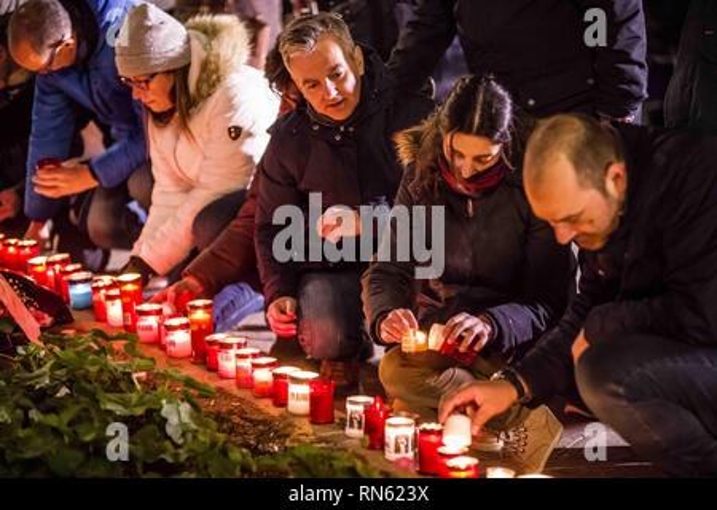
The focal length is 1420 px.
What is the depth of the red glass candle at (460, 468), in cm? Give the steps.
Endpoints: (446, 466), (479, 466)
Physical size ≈ 8.7 cm
Apparent size = 479 - 446 = 33 px
Distance = focal length · physical size / apparent size = 1420 · 8.7 / 33 = 374.4 cm
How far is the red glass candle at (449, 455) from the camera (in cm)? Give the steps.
Endpoints: (444, 445), (444, 477)
Physical size ≈ 8.5 cm
Apparent size = 477 - 445 = 32 px
Distance = focal length · physical size / apparent size = 1420 · 8.5 / 32 = 377.2 cm
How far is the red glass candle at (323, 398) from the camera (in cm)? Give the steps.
Endpoints: (321, 376), (320, 424)
Physical size ≈ 14.8 cm
Apparent size = √((321 - 320)² + (424 - 376)²) = 48 px
Distance = focal length · physical size / apparent size = 1420 · 14.8 / 48 = 437.8 cm
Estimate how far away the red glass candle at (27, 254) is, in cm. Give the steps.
Endpoints: (26, 239), (26, 272)
Physical size ≈ 14.6 cm
Apparent size = 272 - 239 = 33 px
Distance = focal length · physical size / apparent size = 1420 · 14.6 / 33 = 628.2 cm
